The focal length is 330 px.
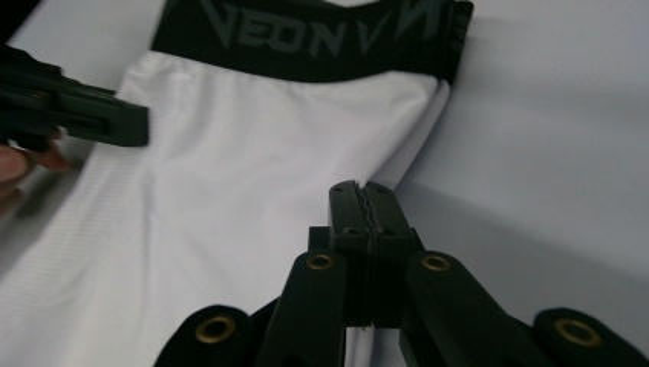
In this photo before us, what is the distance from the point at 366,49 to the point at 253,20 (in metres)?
0.057

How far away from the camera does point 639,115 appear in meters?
0.104

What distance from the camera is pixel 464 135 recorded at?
12.5 cm

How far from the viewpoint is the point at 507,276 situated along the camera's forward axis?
0.101m

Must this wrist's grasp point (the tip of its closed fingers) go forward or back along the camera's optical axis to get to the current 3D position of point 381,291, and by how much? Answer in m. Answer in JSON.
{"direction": "back", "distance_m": 0.034}

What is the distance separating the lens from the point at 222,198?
0.518ft

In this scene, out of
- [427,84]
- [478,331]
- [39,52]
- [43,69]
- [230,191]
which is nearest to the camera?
[478,331]

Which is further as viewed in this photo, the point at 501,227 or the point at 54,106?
the point at 54,106

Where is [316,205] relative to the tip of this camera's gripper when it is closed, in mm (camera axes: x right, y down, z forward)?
(-12, 2, 12)

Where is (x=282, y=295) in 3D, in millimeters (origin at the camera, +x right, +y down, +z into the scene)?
(-8, 21, 62)

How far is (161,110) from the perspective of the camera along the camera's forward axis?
0.579 ft

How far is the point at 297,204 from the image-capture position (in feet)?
0.430

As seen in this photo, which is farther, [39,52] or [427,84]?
[39,52]

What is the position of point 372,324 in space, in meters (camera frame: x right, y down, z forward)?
(0.012, 0.036, 0.084)

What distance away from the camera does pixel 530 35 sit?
0.131 m

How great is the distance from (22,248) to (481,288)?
0.280m

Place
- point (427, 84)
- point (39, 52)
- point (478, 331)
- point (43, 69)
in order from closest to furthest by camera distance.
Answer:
point (478, 331)
point (427, 84)
point (43, 69)
point (39, 52)

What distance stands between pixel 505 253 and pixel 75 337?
20.0 cm

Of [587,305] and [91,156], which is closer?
[587,305]

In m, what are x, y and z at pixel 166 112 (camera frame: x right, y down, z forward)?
(-0.084, -0.038, 0.176)

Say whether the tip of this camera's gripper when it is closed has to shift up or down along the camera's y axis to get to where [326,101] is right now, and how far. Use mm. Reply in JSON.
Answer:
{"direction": "up", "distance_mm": 38}

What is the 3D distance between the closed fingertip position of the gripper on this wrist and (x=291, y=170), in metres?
0.037

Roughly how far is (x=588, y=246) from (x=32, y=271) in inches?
10.74

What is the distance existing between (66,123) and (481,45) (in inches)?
8.12

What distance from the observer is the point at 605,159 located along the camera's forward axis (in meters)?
0.103

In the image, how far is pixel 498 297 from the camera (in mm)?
100

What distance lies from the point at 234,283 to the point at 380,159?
2.85 inches
